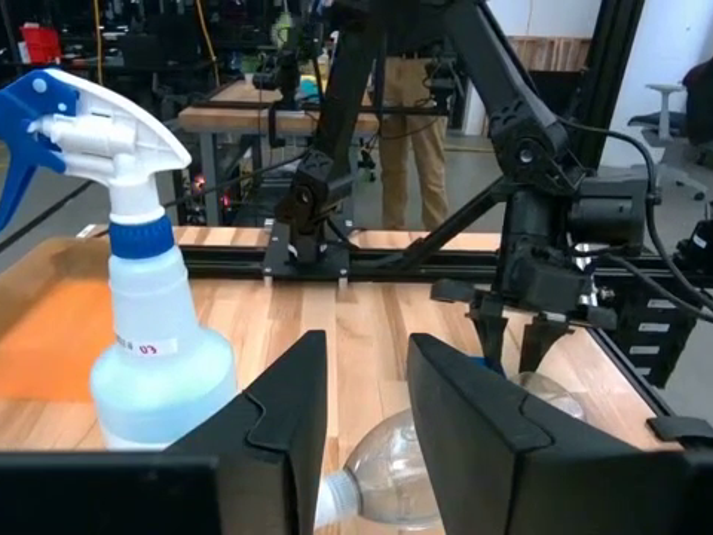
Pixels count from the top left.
Tell me how far it is between the point at (317, 474) and the point at (57, 400). In mm, please. Reply in plain English. -> I'd say 483 millimeters.
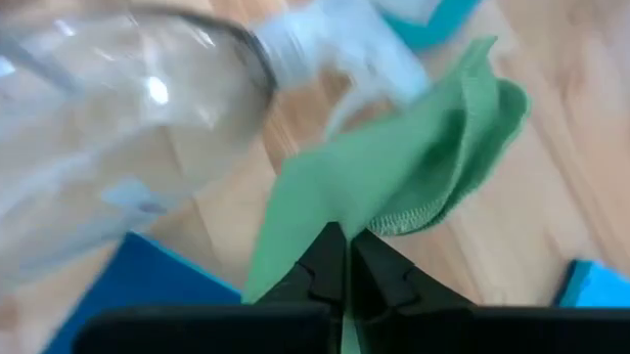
Tell me how far it is between the point at (239, 177) and the point at (50, 156). In mm, please. Reply in plain English. -> I'd say 95 millimeters.
